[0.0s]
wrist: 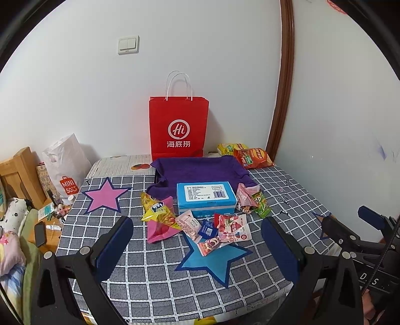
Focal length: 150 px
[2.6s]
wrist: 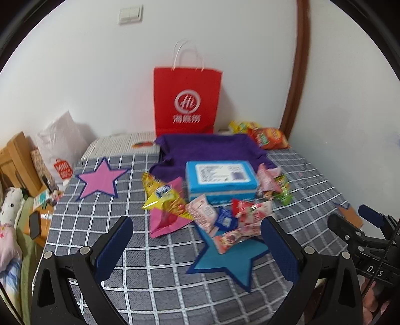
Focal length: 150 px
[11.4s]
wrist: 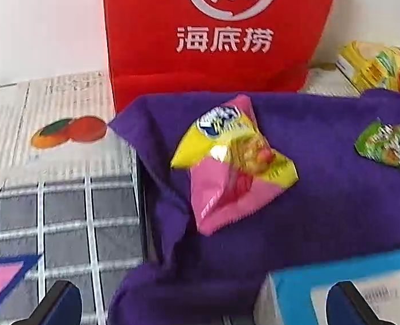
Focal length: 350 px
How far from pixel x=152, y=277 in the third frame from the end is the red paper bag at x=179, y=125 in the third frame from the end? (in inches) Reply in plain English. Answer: A string stretched from the red paper bag at x=179, y=125 in the third frame from the end to pixel x=152, y=277 in the third frame from the end would measure 20.2 in.
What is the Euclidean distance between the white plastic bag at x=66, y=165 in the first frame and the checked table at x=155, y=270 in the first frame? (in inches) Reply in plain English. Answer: The 3D distance between the white plastic bag at x=66, y=165 in the first frame and the checked table at x=155, y=270 in the first frame comes to 22.1 in.
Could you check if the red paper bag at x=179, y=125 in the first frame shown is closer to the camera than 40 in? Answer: yes
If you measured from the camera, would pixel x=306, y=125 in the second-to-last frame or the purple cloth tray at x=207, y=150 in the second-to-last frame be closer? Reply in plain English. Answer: From the camera's viewpoint, the closer of pixel x=306, y=125 in the second-to-last frame and the purple cloth tray at x=207, y=150 in the second-to-last frame is the purple cloth tray at x=207, y=150 in the second-to-last frame.
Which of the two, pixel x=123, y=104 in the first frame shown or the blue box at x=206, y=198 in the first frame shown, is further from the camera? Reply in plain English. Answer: Measured from the camera, the farther of pixel x=123, y=104 in the first frame shown and the blue box at x=206, y=198 in the first frame shown is pixel x=123, y=104 in the first frame shown.
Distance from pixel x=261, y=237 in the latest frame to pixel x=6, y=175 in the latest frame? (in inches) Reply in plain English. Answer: Pixel x=261, y=237 in the latest frame lies at a distance from pixel x=6, y=175 in the latest frame of about 9.5 in.
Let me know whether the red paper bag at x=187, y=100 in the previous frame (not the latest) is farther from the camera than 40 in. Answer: no
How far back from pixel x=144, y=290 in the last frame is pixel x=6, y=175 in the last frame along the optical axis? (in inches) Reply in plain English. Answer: How much farther pixel x=6, y=175 in the last frame is than pixel x=144, y=290 in the last frame from the camera: 4.0 in.
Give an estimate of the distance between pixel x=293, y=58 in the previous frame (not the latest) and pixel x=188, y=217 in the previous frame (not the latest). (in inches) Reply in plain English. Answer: The direct distance between pixel x=293, y=58 in the previous frame (not the latest) and pixel x=188, y=217 in the previous frame (not the latest) works out to 35.2 in.
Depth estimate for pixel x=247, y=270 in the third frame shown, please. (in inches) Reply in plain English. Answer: Pixel x=247, y=270 in the third frame shown lies at roughly 9.8 in from the camera.
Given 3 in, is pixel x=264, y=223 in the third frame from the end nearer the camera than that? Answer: no
